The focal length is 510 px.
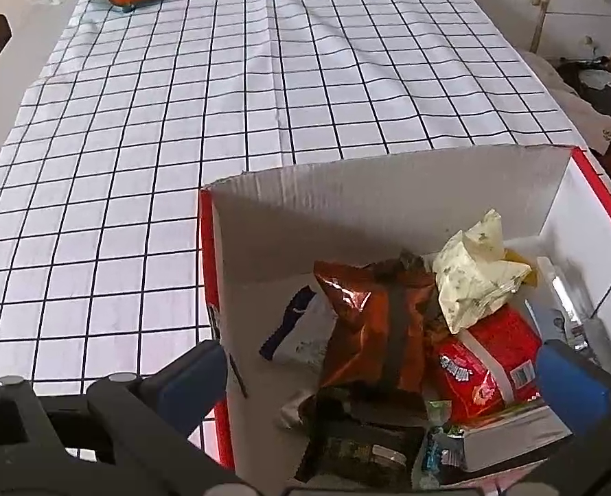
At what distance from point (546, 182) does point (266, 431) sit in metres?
0.287

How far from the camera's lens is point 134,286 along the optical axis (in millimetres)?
423

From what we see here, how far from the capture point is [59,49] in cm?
70.0

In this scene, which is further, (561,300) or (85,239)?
(85,239)

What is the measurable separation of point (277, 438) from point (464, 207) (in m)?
0.224

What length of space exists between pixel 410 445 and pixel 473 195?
0.636ft

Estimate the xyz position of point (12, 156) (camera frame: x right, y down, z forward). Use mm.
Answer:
(-359, -104, 543)

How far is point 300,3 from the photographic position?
2.455 ft

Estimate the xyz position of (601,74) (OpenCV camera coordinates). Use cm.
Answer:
(72.0, -42.9, 106.5)

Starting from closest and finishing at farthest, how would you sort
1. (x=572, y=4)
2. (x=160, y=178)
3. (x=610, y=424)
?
(x=610, y=424) → (x=160, y=178) → (x=572, y=4)

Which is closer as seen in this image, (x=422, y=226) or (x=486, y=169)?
(x=486, y=169)

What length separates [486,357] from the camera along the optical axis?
0.323 metres

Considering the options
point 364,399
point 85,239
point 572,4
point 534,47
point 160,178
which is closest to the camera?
point 364,399

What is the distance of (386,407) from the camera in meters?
0.324

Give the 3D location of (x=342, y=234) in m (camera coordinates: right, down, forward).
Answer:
(0.028, -0.010, 0.391)

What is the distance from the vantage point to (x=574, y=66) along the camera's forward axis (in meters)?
1.077

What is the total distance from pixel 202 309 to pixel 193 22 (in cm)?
51.2

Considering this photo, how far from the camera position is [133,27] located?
726 mm

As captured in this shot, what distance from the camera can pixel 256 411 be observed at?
1.136ft

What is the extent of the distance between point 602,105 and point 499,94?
614 mm

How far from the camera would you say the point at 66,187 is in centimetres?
50.4

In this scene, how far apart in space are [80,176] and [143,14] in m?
0.389

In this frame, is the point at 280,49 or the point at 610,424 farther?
the point at 280,49
